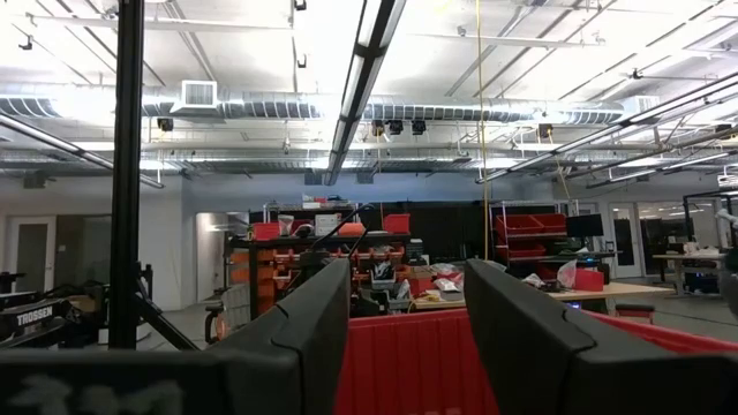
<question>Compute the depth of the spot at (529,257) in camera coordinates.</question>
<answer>4.520 meters</answer>
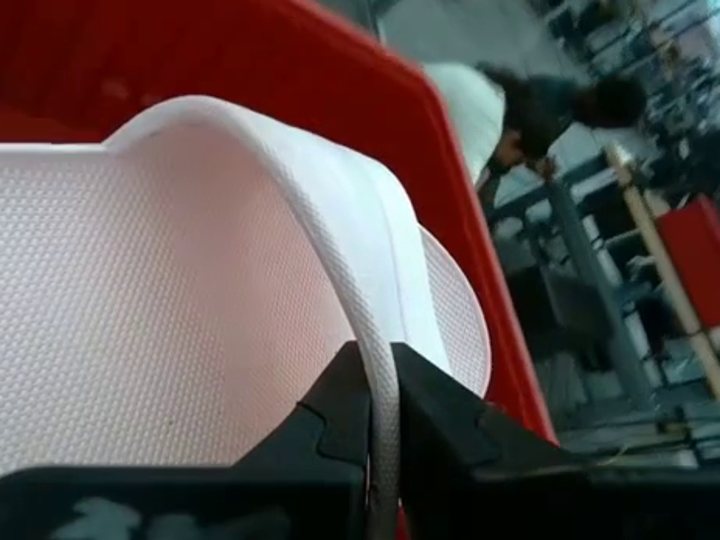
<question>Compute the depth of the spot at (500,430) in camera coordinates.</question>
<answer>0.068 meters</answer>
